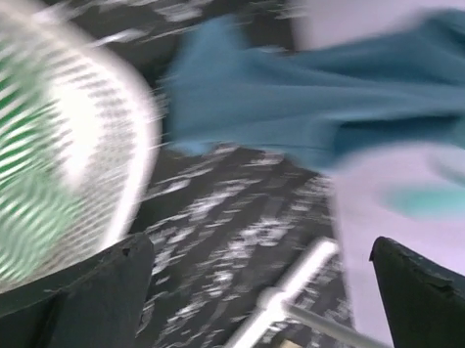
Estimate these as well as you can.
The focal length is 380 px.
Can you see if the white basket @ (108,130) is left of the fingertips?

Yes.

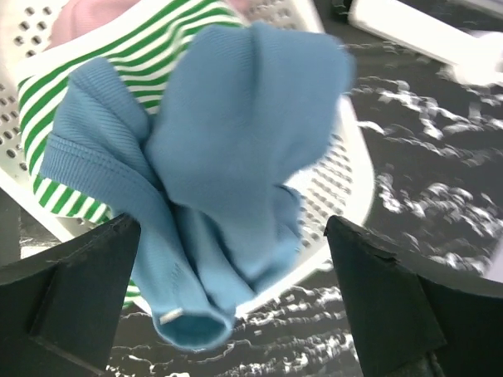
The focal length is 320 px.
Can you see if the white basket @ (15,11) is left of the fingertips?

Yes.

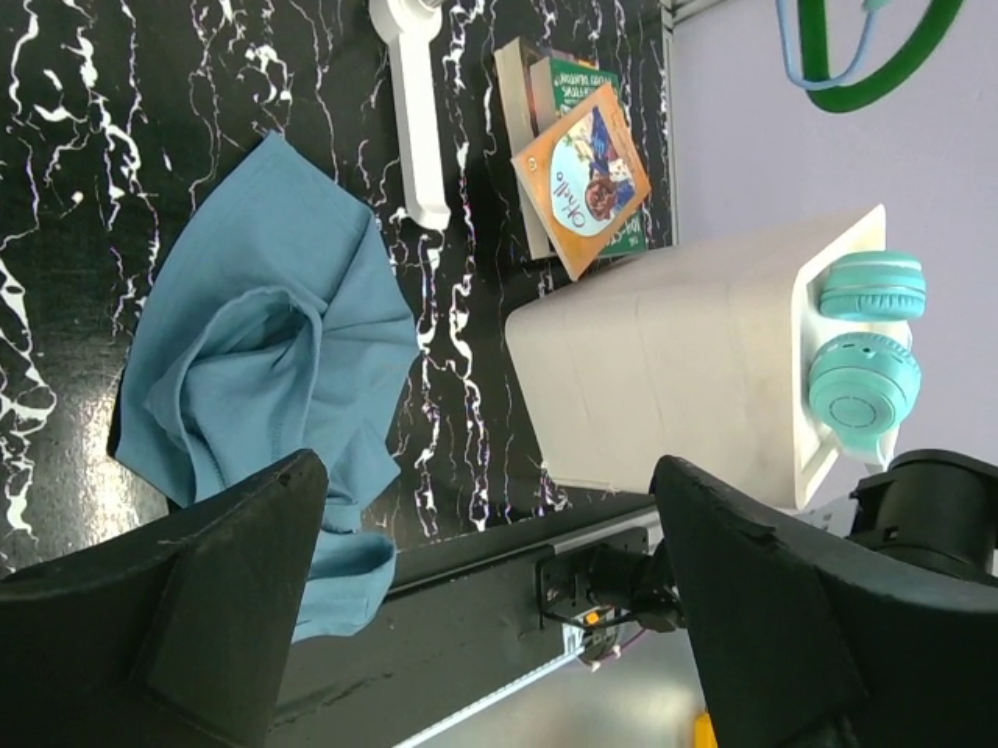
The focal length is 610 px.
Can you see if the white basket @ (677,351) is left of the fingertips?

No.

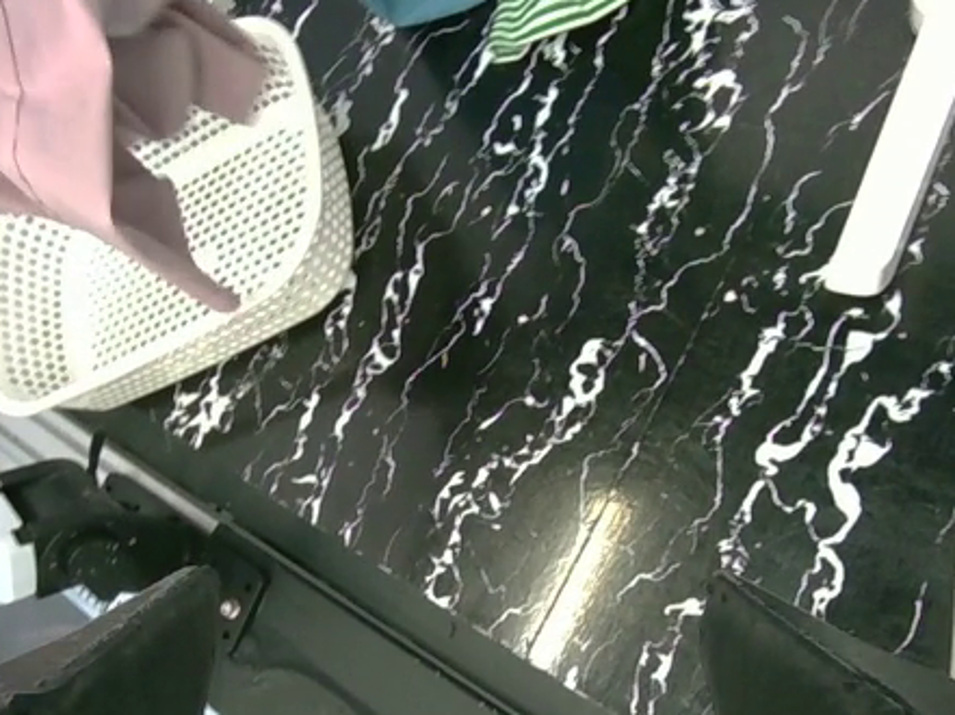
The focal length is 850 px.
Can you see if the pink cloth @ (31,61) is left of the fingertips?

Yes.

